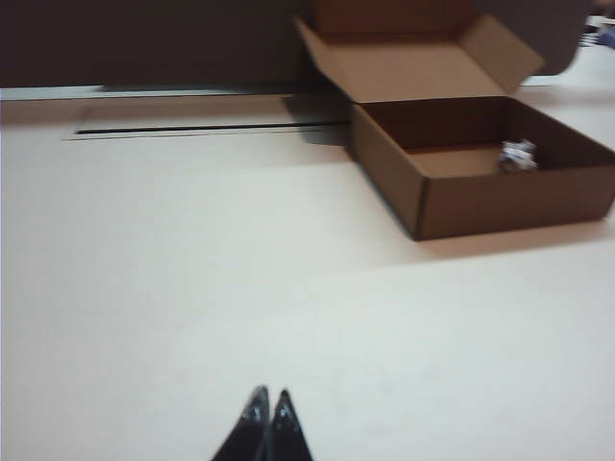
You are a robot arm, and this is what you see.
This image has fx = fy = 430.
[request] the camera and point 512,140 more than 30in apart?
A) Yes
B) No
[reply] B
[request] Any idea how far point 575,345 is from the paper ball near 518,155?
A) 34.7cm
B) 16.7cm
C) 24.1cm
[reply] C
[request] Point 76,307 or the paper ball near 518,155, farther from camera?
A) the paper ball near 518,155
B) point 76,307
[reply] A
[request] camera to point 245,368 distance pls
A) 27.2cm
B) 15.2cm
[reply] A
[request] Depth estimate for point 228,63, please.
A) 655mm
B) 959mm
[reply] A
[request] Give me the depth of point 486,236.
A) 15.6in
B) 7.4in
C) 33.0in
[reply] A
